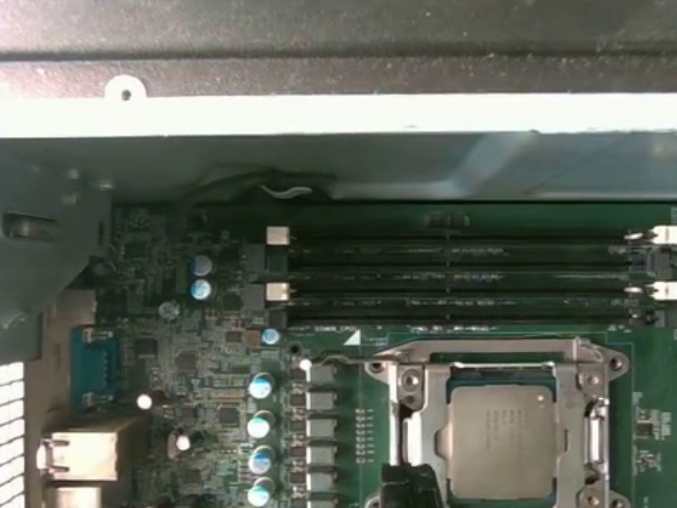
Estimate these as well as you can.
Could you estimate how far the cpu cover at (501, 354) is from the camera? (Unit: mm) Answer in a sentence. The range from the camera to the cpu cover at (501, 354) is 215 mm.
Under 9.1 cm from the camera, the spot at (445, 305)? no
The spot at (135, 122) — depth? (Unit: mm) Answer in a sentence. The camera is separated from the spot at (135, 122) by 77 mm.
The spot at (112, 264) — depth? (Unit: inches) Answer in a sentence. Relative to the camera, the spot at (112, 264) sits at a depth of 9.0 in.
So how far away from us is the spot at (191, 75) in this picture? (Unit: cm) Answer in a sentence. The spot at (191, 75) appears at a camera distance of 7.6 cm.
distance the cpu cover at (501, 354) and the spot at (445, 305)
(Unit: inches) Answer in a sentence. A string stretched from the cpu cover at (501, 354) to the spot at (445, 305) would measure 1.1 in.
